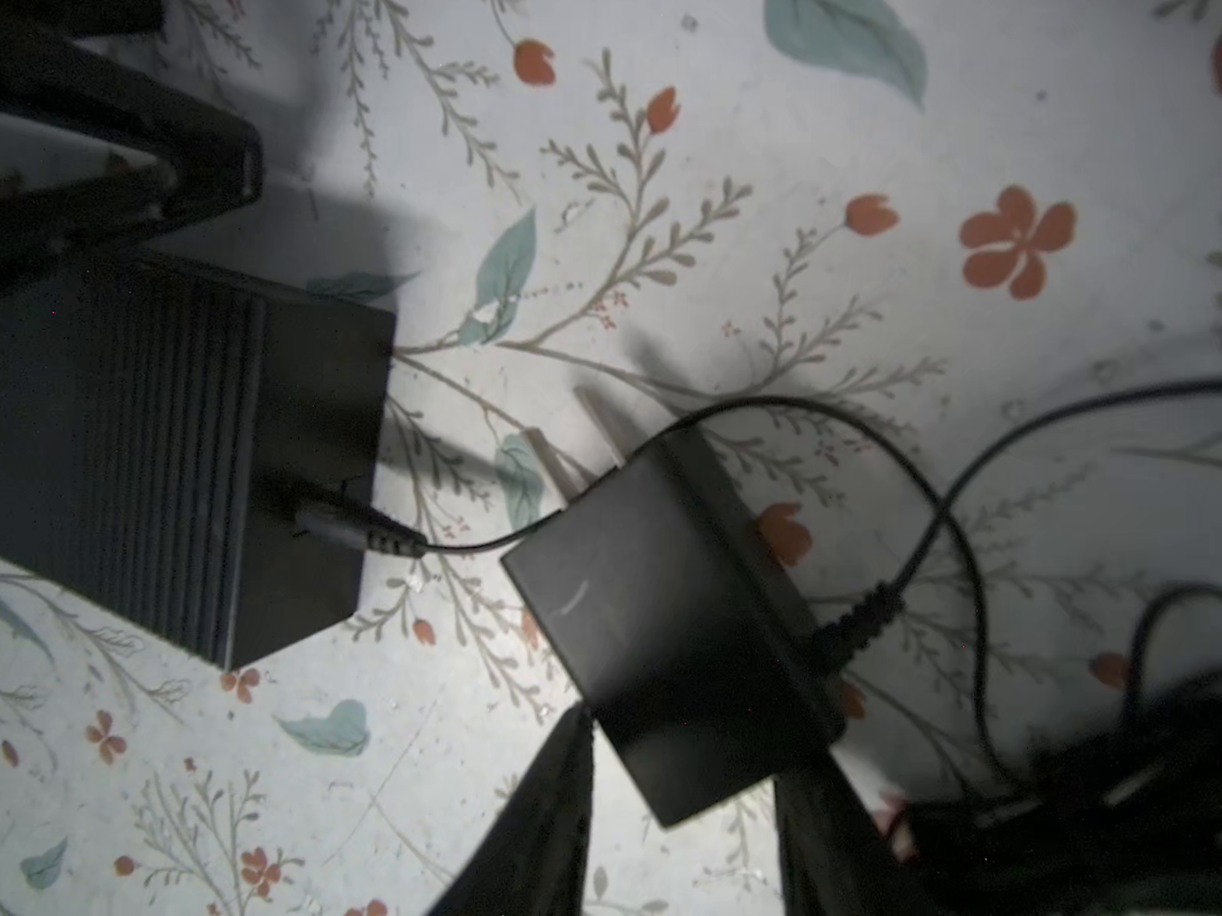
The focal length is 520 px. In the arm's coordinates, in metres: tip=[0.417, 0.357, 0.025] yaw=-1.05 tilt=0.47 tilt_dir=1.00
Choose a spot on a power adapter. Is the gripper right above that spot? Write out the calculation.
Power adapter: at (675, 621)
Spot straight below the gripper: (678, 736)
Gap right in the picture ≈ 0.004 m
Gap up in the picture ≈ 0.027 m
Picture right, in the arm's axes = (cos(yaw), sin(yaw)) = (cos(-1.05), sin(-1.05)) = (0.498, -0.867)
Picture up, in the arm's axes = (-sin(yaw), cos(yaw)) = (0.867, 0.498)
Move = gap right * picture right + gap up * picture up = 0.004 * (0.498, -0.867) + 0.027 * (0.867, 0.498) = (0.025, 0.010) m
Target = tip + move = (0.417, 0.357) + (0.025, 0.010) = (0.442, 0.367) m
Distance to move = sqrt(0.025^2 + 0.010^2) = 0.027 m
Lined up (within 0.02 m)? 0.027 >= 0.02, so no
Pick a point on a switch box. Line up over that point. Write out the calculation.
Switch box: at (126, 434)
Spot straight below the gripper: (678, 736)
Gap right in the picture ≈ -0.102 m
Gap up in the picture ≈ 0.050 m
Picture right, in the arm's axes = (cos(yaw), sin(yaw)) = (cos(-1.05), sin(-1.05)) = (0.498, -0.867)
Picture up, in the arm's axes = (-sin(yaw), cos(yaw)) = (0.867, 0.498)
Move = gap right * picture right + gap up * picture up = -0.102 * (0.498, -0.867) + 0.050 * (0.867, 0.498) = (-0.007, 0.113) m
Target = tip + move = (0.417, 0.357) + (-0.007, 0.113) = (0.410, 0.470) m
Distance to move = sqrt((-0.007)^2 + 0.113^2) = 0.113 m
Lined up before the move (within 0.02 m)? 0.113 >= 0.02, so no
